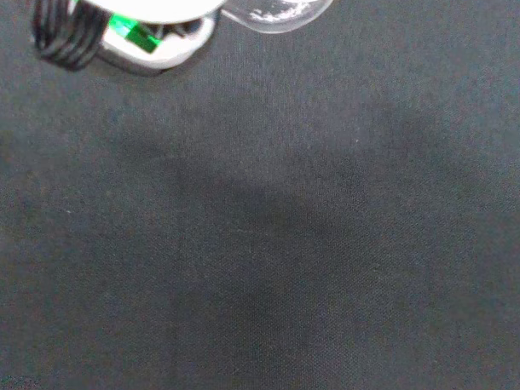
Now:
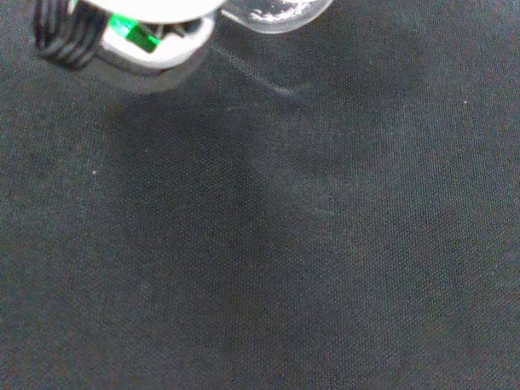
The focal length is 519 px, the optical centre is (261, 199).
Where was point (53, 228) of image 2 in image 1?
[39, 256]
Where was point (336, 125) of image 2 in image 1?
[259, 165]
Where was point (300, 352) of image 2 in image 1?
[228, 341]
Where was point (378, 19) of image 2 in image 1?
[294, 78]
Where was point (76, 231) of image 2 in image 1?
[56, 257]
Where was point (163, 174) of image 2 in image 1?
[122, 210]
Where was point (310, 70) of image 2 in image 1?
[239, 122]
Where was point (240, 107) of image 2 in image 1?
[183, 155]
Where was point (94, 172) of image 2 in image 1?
[69, 211]
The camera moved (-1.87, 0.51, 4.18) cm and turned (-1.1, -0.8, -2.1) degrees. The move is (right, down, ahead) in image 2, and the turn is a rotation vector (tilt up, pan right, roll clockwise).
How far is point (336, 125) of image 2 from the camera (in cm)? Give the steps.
In image 1: (259, 165)
Lens distortion: small
With the camera's turn undone = (259, 165) rotated by (1.1, 0.8, 2.1) degrees = (268, 155)
Parallax in x = 268 - 336 = -68 px
Pixels from centre = 268 - 261 = 7 px
Depth = (focal length * move right - pixels from centre * move ahead) / parallax = (519 * (-1.87) - 7 * 4.18) / (-68) = (-970.53 - 29.26) / (-68) = -999.79 / (-68) = 14.7 cm
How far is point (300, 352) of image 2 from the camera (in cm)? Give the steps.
In image 1: (228, 341)
Lens distortion: small
With the camera's turn undone = (228, 341) rotated by (1.1, 0.8, 2.1) degrees = (230, 329)
Parallax in x = 230 - 300 = -70 px
Pixels from centre = 230 - 261 = -31 px
Depth = (focal length * move right - pixels from centre * move ahead) / parallax = (519 * (-1.87) - (-31) * 4.18) / (-70) = (-970.53 - (-129.58)) / (-70) = -840.95 / (-70) = 12.0 cm
